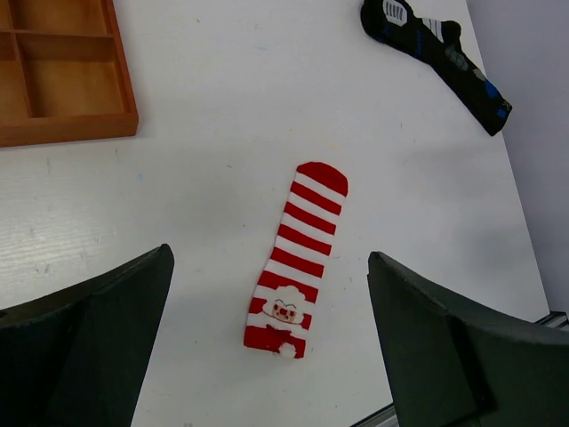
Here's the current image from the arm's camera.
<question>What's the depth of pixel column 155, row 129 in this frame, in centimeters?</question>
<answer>39.8</answer>
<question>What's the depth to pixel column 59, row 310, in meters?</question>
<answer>0.078</answer>
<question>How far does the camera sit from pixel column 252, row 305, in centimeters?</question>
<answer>40.9</answer>
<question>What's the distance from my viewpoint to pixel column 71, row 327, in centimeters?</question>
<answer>7.9</answer>
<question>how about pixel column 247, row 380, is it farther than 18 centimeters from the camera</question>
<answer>yes</answer>
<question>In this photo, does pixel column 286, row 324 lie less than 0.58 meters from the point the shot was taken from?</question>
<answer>yes</answer>
